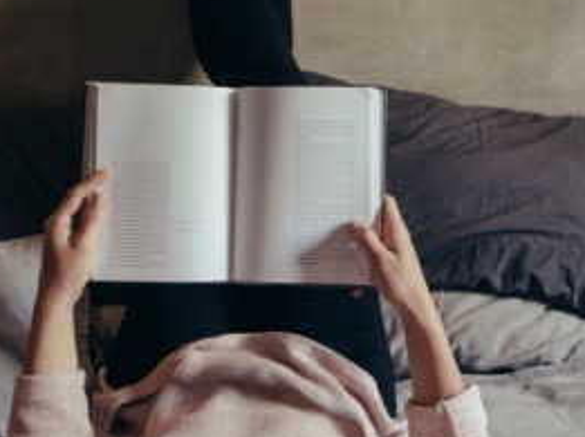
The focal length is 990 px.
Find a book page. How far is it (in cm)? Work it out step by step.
Pixel: (305, 182)
Endpoints: (288, 281), (321, 88)
Size in pixels = √((321 - 288)² + (281 - 88)²) = 196 px
Real size ≈ 20.8 cm
Distance = focal length × real size / size in pixels = 990 × 20.8 / 196 = 105.1 cm
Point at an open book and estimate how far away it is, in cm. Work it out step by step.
Pixel: (236, 180)
Endpoints: (86, 166), (382, 182)
Size in pixels = √((382 - 86)² + (182 - 166)²) = 296 px
Real size ≈ 31.6 cm
Distance = focal length × real size / size in pixels = 990 × 31.6 / 296 = 105.7 cm
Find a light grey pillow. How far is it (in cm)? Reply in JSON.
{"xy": [507, 332], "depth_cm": 131.4}
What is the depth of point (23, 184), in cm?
134.3
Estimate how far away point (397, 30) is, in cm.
158.3
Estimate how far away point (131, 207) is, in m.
1.050
